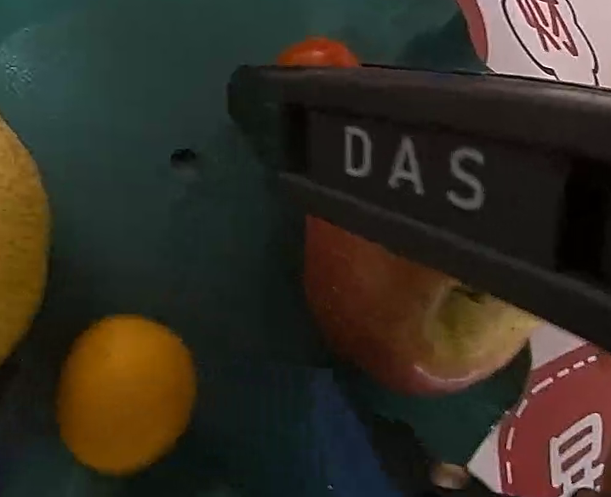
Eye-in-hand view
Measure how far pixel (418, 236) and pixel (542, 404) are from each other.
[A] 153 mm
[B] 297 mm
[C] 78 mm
[A] 153 mm
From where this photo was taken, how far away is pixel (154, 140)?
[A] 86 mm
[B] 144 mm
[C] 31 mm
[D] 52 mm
[B] 144 mm
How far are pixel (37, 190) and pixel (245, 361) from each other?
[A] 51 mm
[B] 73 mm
[B] 73 mm
